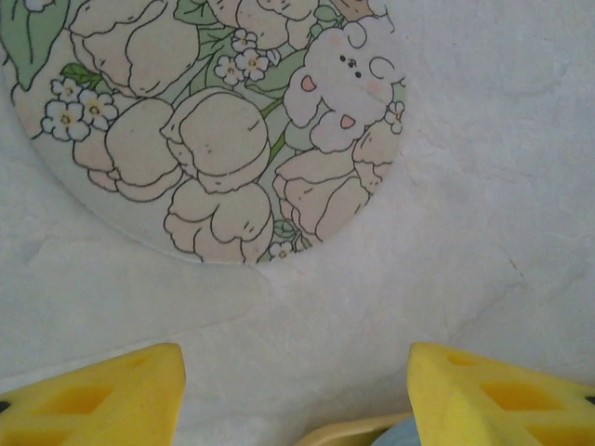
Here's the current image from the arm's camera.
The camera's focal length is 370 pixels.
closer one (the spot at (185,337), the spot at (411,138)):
spot at (185,337)
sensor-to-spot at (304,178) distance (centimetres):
18.0
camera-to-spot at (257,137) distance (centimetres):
17.1
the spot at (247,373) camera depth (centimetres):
17.4
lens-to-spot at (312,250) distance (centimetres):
18.4
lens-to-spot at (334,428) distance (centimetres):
17.7
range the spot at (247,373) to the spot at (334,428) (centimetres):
5.1
